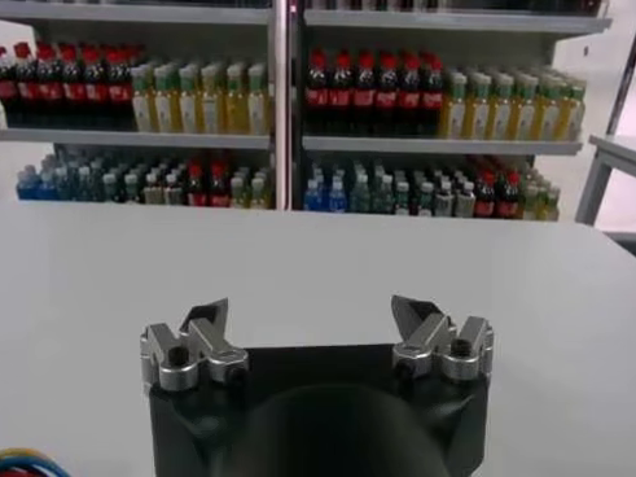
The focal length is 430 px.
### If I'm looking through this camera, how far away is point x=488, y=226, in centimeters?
Approx. 57.2 centimeters.

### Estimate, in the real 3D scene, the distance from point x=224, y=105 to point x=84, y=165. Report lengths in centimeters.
Approx. 56.1 centimeters.

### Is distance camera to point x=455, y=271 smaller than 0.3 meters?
No.

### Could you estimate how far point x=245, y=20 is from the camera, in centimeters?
Approx. 123.8 centimeters.

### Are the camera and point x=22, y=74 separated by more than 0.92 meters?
Yes.

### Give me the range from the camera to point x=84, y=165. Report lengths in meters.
Approx. 1.485 meters.

